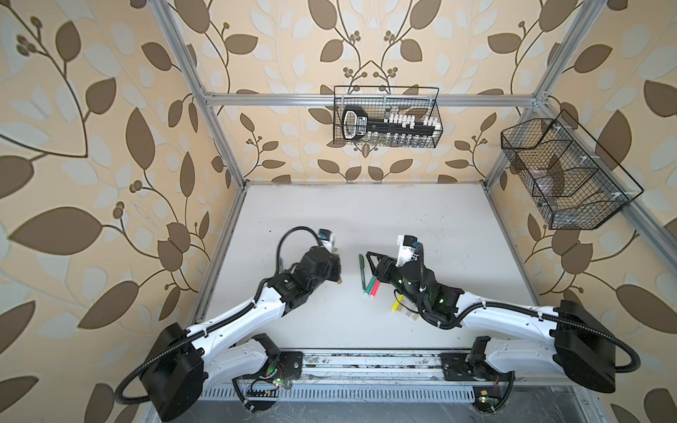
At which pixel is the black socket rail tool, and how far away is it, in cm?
(395, 130), 84.4 cm
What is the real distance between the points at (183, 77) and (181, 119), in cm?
14.5
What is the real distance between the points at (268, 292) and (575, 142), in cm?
92.7
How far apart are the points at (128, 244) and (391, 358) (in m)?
0.77
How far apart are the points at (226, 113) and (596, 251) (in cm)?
129.4
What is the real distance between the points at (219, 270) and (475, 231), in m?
1.02
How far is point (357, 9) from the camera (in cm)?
74.5
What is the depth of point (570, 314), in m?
0.44
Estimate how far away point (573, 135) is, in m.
0.77
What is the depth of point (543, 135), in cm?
86.1
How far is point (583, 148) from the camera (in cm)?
72.7
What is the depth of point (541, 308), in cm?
47.2
